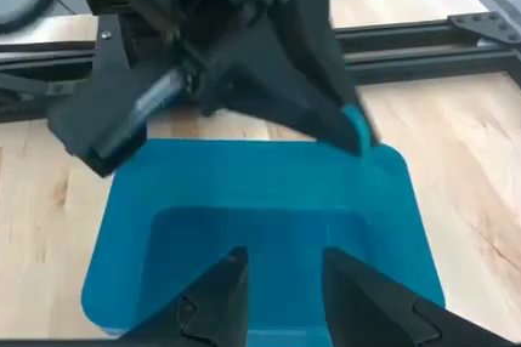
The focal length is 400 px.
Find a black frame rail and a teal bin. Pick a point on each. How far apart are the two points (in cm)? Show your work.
Black frame rail: at (470, 44), depth ~ 43.0 cm
Teal bin: at (289, 198), depth ~ 29.8 cm
Offset across the image ~ 27.1 cm
Depth offset = 43.0 - 29.8 = 13.2 cm
Straight-line distance = sqrt(offset across the image**2 + depth offset**2) = sqrt(27.1**2 + 13.2**2) = 30.1 cm
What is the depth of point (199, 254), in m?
0.284
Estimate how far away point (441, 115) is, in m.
0.377
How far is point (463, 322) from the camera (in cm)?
6.5
